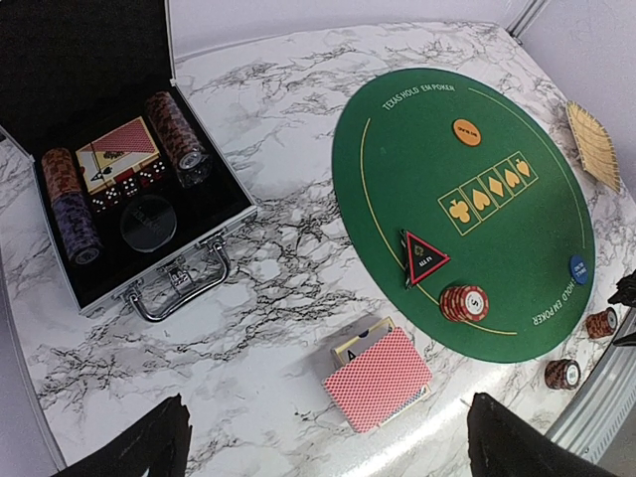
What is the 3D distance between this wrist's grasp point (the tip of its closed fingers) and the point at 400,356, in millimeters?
220

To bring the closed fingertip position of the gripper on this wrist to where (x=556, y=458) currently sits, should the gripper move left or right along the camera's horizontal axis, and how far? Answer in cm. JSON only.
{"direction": "right", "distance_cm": 5.0}

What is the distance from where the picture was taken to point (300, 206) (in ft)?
1.203

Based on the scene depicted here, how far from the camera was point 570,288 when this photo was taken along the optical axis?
1.353ft

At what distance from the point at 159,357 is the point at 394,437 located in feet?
0.810

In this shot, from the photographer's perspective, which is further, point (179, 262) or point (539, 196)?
point (539, 196)

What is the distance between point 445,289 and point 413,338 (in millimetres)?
70

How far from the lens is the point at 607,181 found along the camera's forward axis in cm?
50.4

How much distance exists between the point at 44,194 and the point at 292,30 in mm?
450

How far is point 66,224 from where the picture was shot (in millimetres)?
261

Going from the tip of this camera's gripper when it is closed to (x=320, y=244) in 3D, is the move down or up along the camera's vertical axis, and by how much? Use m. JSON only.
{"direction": "up", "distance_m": 0.053}

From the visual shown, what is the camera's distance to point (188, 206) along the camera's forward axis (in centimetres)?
32.7

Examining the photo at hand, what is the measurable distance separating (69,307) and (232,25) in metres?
0.443

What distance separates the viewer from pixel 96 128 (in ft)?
1.034

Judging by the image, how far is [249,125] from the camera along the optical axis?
390 mm

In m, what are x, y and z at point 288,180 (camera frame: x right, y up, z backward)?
(-0.040, 0.074, -0.375)

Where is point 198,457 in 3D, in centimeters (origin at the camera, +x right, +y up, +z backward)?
(-11.9, -20.0, -25.7)

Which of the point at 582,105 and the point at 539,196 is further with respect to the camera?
the point at 582,105

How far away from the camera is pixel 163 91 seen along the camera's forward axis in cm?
33.7

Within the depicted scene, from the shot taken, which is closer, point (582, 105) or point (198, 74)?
point (198, 74)

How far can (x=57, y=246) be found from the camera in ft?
0.854

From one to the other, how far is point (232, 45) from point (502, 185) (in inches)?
18.21

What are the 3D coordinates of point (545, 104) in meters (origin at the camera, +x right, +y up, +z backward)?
(0.481, 0.306, -0.577)

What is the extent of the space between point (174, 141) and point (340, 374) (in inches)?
11.23

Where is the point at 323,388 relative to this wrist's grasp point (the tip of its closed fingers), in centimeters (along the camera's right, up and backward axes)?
(-0.2, -8.5, -21.3)

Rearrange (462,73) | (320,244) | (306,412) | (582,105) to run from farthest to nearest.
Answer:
(582,105), (462,73), (320,244), (306,412)

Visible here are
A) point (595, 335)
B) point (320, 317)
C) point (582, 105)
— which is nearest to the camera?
point (320, 317)
